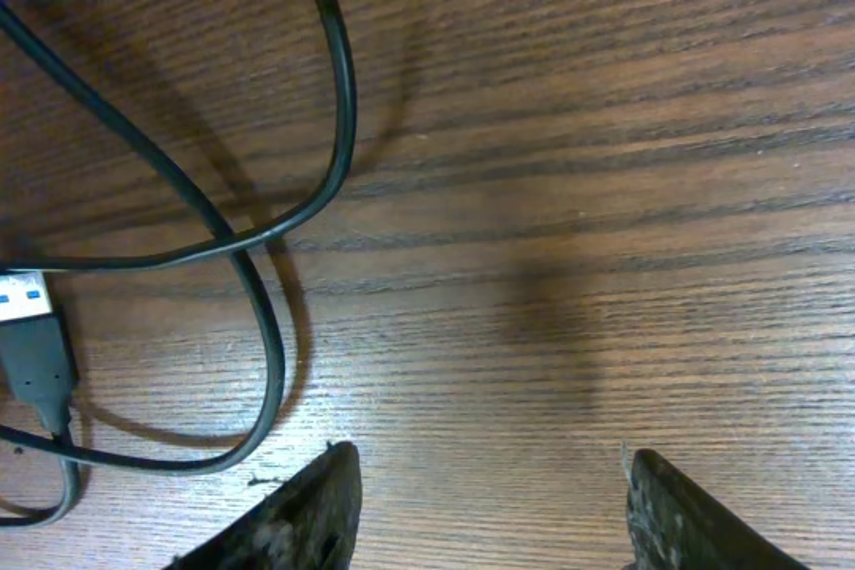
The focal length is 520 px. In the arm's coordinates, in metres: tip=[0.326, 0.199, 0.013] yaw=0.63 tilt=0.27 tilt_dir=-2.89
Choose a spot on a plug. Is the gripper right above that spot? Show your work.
Plug: at (34, 347)
Going straight down, the gripper lands at: (523, 408)
Offset right in the picture ≈ -0.143 m
Offset up in the picture ≈ -0.002 m
Picture right, in the arm's axes = (cos(yaw), sin(yaw)) = (cos(0.63), sin(0.63)) = (0.808, 0.589)
Picture up, in the arm's axes = (-sin(yaw), cos(yaw)) = (-0.589, 0.808)
Move = offset right * picture right + offset up * picture up = -0.143 * (0.808, 0.589) + (-0.002) * (-0.589, 0.808) = (-0.114, -0.086) m
Goal = tip + move = (0.326, 0.199) + (-0.114, -0.086) = (0.212, 0.113) m
Distance to move = sqrt((-0.114)^2 + (-0.086)^2) = 0.143 m
Lined up (within 0.02 m)? 0.143 >= 0.02, so no
